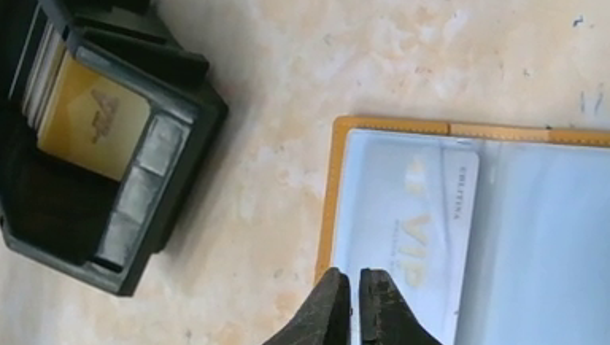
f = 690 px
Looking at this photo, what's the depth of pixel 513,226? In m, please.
About 0.210m
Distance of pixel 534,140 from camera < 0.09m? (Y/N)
N
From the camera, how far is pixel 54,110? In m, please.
About 0.416m
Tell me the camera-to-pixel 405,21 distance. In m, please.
About 0.272m
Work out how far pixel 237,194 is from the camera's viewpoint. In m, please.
About 0.351m
